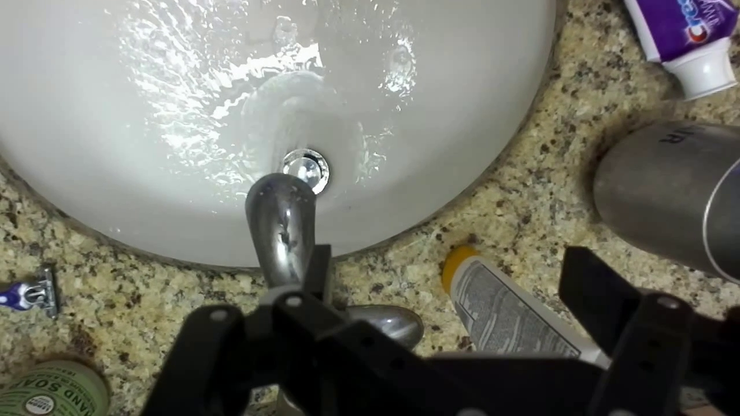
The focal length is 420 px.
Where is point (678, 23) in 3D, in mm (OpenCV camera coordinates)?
(199, -120, 274)

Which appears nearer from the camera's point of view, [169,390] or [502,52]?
[169,390]

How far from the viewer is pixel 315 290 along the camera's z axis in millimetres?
125

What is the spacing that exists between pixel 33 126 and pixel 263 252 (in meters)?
0.198

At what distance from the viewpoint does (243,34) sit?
0.283 meters

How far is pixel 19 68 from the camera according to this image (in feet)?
0.926

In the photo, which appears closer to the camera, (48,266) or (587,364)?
(587,364)

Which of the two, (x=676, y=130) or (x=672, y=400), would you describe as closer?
(x=672, y=400)

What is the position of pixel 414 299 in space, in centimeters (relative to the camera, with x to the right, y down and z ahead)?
(3.4, 6.8, 32.4)

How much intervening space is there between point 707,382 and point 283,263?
18.4 cm

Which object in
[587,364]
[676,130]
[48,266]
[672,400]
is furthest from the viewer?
[48,266]

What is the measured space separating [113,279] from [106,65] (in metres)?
0.148

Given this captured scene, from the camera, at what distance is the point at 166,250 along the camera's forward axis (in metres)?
0.317

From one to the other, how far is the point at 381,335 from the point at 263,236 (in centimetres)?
15.4

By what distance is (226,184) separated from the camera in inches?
12.12

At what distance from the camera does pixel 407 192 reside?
12.52 inches

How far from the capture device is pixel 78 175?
0.301 metres

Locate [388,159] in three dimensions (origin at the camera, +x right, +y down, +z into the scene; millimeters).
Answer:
(13, -37, 310)

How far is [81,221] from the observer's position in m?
0.307

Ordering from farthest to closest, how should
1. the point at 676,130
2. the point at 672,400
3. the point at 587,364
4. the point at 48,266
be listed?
the point at 48,266 → the point at 676,130 → the point at 587,364 → the point at 672,400

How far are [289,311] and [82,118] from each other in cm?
26.9

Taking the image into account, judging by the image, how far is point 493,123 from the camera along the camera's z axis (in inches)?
12.35

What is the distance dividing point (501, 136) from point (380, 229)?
0.114 m
